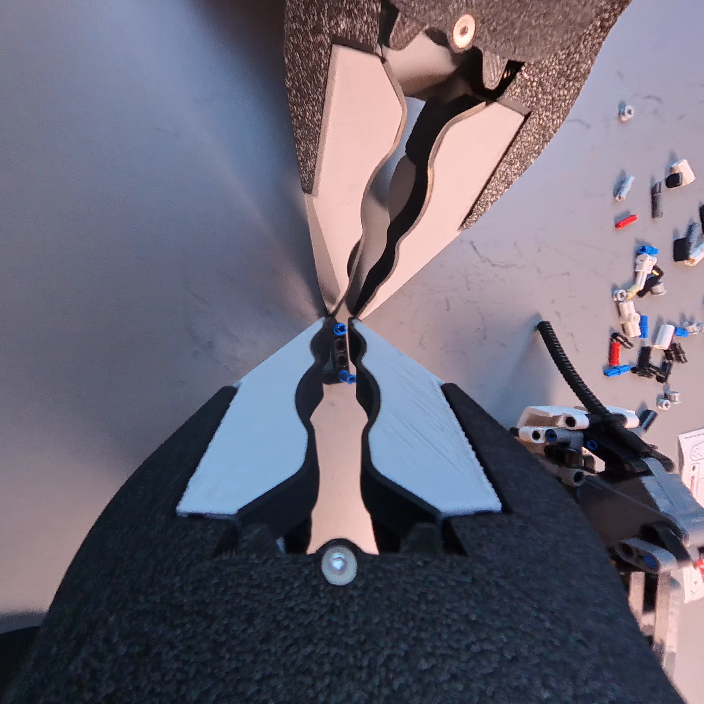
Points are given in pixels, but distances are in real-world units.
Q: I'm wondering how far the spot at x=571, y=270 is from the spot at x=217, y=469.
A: Roughly 23.9cm.
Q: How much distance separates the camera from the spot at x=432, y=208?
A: Roughly 12.7cm.
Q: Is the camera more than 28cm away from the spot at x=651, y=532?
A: Nope.
